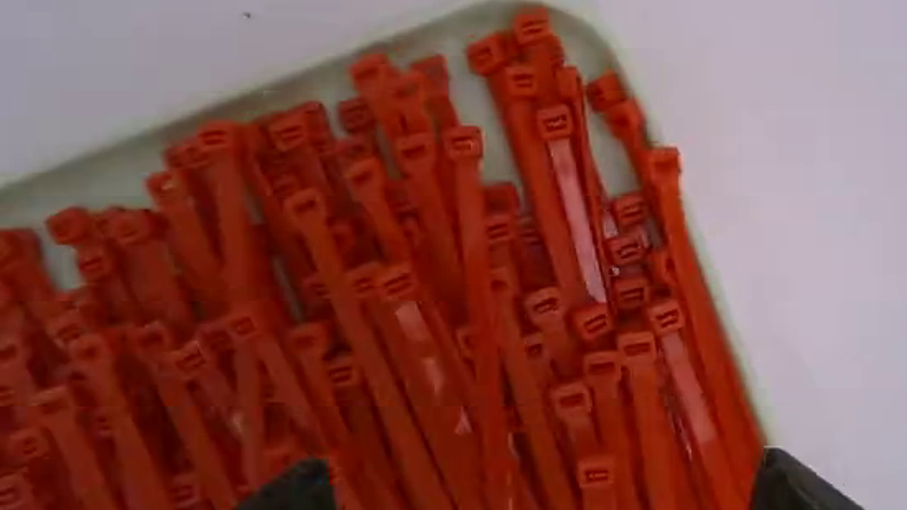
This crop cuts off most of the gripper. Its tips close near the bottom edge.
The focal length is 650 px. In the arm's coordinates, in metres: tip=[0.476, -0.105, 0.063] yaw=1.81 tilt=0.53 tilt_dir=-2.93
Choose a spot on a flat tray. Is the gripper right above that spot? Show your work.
Flat tray: pixel (99, 165)
Going straight down, the gripper lands at: (539, 412)
Offset right in the picture ~ -0.113 m
Offset up in the picture ~ 0.063 m
Picture right, in the arm's axes = (cos(yaw), sin(yaw)) = (cos(1.81), sin(1.81)) = (-0.237, 0.972)
Picture up, in the arm's axes = (-sin(yaw), cos(yaw)) = (-0.972, -0.237)
Move = offset right * picture right + offset up * picture up = -0.113 * (-0.237, 0.972) + 0.063 * (-0.972, -0.237) = (-0.034, -0.125) m
Target = tip + move = (0.476, -0.105) + (-0.034, -0.125) = (0.442, -0.230) m
Length of the move = sqrt((-0.034)**2 + (-0.125)**2) = 0.130 m
Lined up (within 0.02 m)? 0.130 >= 0.02, so no
